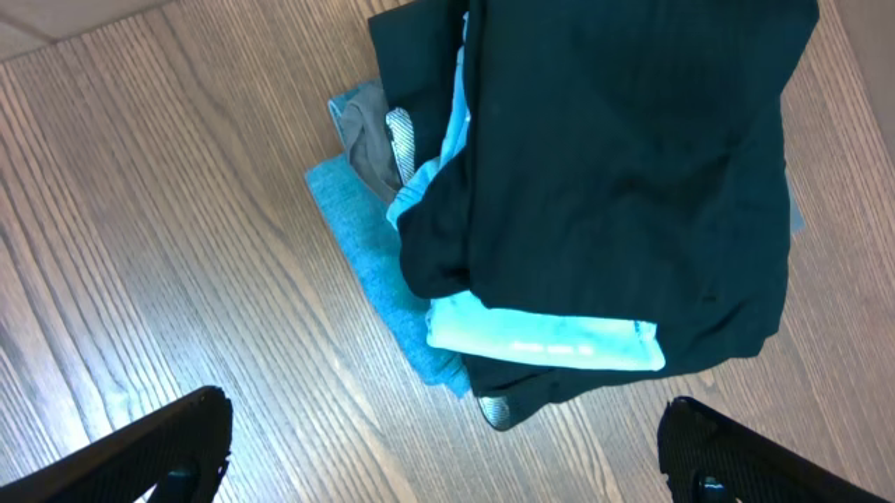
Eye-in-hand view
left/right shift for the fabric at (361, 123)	Left by 5.9 centimeters.
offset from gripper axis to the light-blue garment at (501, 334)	Right by 3.2 centimeters, then down by 9.4 centimeters.
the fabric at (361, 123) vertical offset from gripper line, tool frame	Up by 1.5 centimeters.
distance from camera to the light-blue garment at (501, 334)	27.5 centimeters.
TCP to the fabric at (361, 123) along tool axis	24.7 centimeters.
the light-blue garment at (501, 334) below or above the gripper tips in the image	Above.
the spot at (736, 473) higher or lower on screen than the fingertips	Lower.
